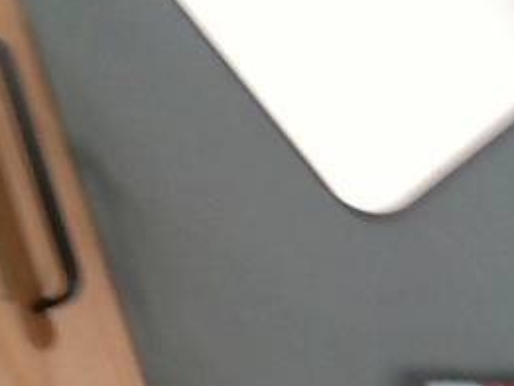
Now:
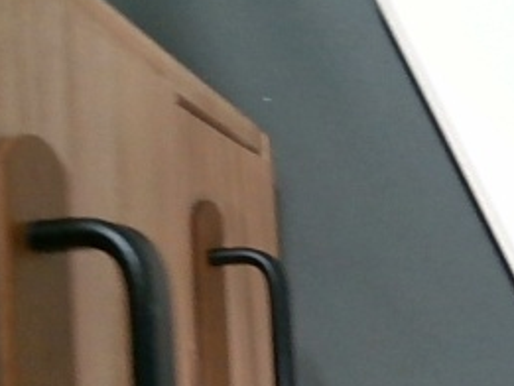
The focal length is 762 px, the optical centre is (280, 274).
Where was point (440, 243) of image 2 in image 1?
[150, 29]
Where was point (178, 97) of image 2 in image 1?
out of view
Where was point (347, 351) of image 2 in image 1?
[106, 131]
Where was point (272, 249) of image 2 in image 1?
[24, 64]
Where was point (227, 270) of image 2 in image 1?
out of view
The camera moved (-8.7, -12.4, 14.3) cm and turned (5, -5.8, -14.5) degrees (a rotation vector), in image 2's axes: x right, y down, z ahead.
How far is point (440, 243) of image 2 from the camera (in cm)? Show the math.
Same point in image 1: (150, 29)
Lens distortion: small
Corrected for the turn = (150, 29) rotated by (-5, 5.8, 14.5) degrees = (285, 87)
Shift in y = 87 - 243 = -156 px
Pixels from centre = 87 - 274 = -187 px
Depth = (focal length × move down - pixels from centre × move ahead) / shift = (762 × (-12.4) - (-187) × 14.3) / (-156) = (-9448.8 - (-2674.1)) / (-156) = -6774.7 / (-156) = 43.4 cm
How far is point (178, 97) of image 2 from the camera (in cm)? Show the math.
Same point in image 1: out of view, so can't triangulate
Depth ≈ 31.0 cm
